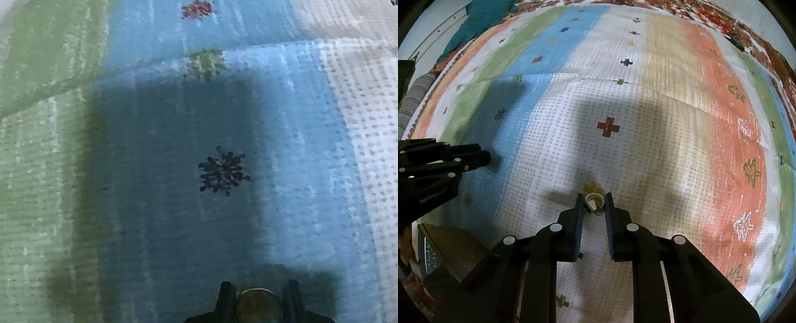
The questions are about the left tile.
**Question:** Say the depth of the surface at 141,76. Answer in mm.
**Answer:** 165 mm

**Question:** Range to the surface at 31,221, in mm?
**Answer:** 141 mm

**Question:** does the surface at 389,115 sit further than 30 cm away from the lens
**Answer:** No

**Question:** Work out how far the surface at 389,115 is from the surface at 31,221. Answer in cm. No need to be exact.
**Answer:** 18 cm

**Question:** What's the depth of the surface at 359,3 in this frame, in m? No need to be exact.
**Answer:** 0.17 m

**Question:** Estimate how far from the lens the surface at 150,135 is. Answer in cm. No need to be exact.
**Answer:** 15 cm

